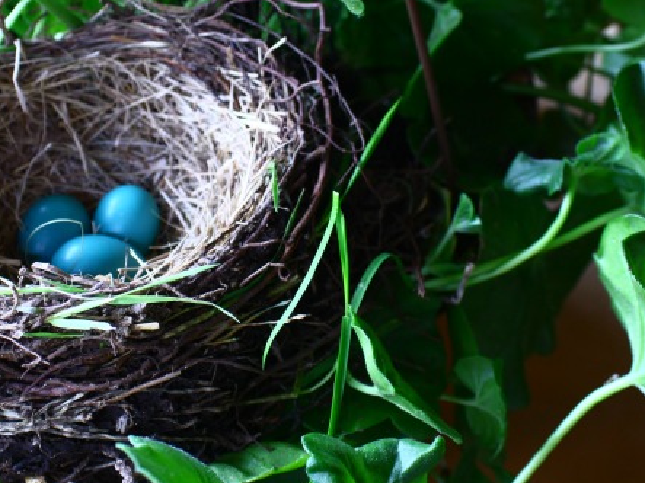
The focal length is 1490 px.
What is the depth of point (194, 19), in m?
0.516
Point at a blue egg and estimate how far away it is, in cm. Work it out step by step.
Pixel: (96, 256)
Edges: (54, 253), (137, 261)
Size in the image = sqrt((137 - 54)^2 + (261 - 253)^2) = 83 px
True size: about 2.9 cm
Distance from the camera = focal length * true size / size in the image = 1490 * 2.9 / 83 = 52.1 cm
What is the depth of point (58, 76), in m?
0.535
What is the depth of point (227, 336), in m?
0.445
